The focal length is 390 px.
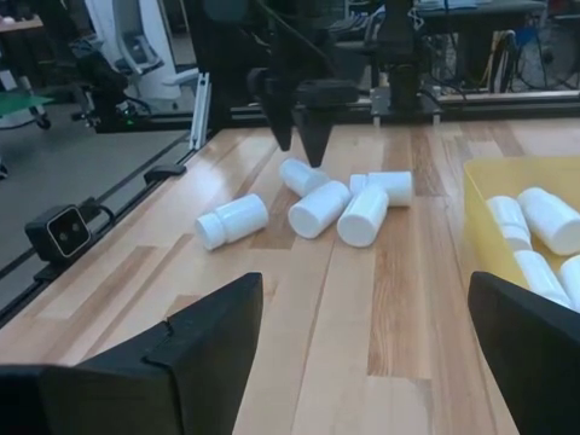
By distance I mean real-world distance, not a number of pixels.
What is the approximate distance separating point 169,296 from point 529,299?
1.095 feet

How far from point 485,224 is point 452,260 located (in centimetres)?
5.2

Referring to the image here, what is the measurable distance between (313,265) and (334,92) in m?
0.166

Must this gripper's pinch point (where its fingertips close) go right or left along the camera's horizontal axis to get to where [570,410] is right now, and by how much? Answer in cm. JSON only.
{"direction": "right", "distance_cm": 2.6}

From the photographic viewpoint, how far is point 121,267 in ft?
1.372

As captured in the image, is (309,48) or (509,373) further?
(309,48)

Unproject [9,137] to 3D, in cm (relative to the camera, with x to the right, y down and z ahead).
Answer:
(-238.5, -68.7, 358.6)

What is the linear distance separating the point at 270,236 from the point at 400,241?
0.461 ft

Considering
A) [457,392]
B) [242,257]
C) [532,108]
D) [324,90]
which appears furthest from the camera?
[532,108]

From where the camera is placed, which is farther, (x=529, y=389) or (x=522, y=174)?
(x=522, y=174)

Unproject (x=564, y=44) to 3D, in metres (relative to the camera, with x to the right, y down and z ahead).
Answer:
(1.762, -1.116, 2.331)

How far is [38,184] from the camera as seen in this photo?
258.0cm

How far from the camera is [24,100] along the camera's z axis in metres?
3.061

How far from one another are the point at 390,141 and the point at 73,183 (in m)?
2.414

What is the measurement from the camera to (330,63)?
0.422 meters

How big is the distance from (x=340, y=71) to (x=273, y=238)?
0.200 m

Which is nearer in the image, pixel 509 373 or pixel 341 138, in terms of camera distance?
pixel 509 373

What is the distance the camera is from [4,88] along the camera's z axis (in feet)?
10.629

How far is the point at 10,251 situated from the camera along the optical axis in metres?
1.906

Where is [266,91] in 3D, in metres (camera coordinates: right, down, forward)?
(-0.027, -0.152, 0.477)

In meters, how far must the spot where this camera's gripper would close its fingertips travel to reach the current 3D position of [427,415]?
0.176

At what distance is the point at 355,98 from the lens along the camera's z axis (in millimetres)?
377

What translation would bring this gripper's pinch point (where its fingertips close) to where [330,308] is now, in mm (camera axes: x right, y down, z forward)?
(13, 57, 219)

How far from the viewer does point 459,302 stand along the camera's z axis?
0.310 m

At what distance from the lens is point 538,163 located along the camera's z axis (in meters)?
0.368

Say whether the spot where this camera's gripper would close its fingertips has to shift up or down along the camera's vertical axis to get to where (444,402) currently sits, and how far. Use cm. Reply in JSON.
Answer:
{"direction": "down", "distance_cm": 9.9}

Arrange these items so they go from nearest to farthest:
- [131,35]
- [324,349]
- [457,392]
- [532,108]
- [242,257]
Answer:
[457,392] → [324,349] → [242,257] → [532,108] → [131,35]
